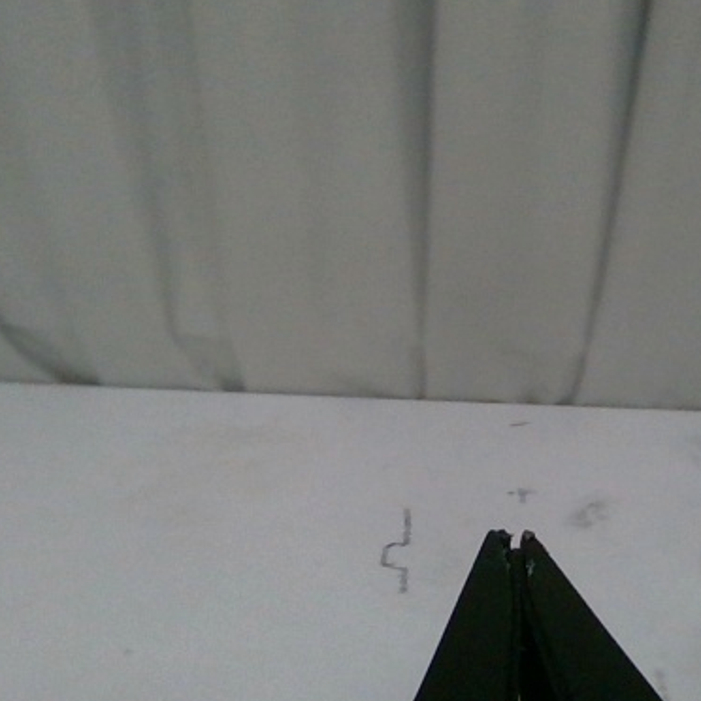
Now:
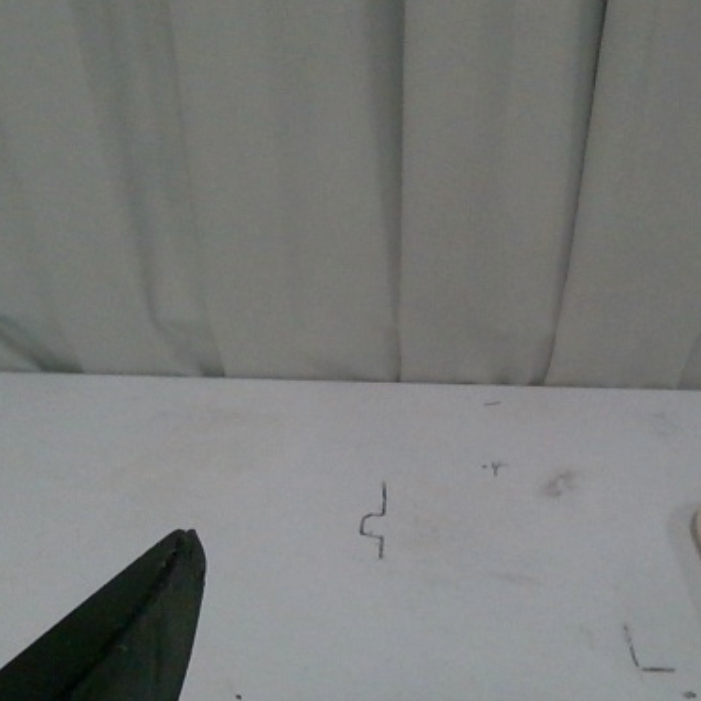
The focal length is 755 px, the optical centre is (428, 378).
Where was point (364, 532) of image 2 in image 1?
[386, 563]
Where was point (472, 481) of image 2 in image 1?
[498, 509]
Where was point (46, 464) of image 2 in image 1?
[62, 483]
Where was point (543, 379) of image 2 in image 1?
[572, 399]
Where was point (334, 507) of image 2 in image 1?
[355, 535]
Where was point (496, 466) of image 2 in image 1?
[523, 493]
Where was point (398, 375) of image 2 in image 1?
[422, 393]
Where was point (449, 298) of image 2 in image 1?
[476, 316]
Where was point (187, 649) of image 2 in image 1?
on the gripper
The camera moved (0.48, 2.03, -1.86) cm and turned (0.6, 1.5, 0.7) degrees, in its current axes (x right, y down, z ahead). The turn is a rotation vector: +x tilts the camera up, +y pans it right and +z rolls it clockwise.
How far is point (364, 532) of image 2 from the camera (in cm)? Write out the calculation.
Match in image 1: (386, 563)
Lens distortion: small
Corrected for the turn = (386, 563) rotated by (-0.6, -1.5, -0.7) degrees = (368, 572)
Shift in y = 572 - 532 = 40 px
Pixels from centre = 572 - 378 = 194 px
Depth = (focal length * move down - pixels from centre * move ahead) / shift = (755 * 2.03 - 194 * (-1.86)) / 40 = (1532.65 - (-360.84)) / 40 = 1893.49 / 40 = 47.3 cm
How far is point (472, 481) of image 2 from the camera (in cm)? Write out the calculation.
Match in image 1: (498, 509)
Lens distortion: small
Corrected for the turn = (498, 509) rotated by (-0.6, -1.5, -0.7) degrees = (480, 516)
Shift in y = 516 - 481 = 35 px
Pixels from centre = 516 - 378 = 138 px
Depth = (focal length * move down - pixels from centre * move ahead) / shift = (755 * 2.03 - 138 * (-1.86)) / 35 = (1532.65 - (-256.68)) / 35 = 1789.33 / 35 = 51.1 cm
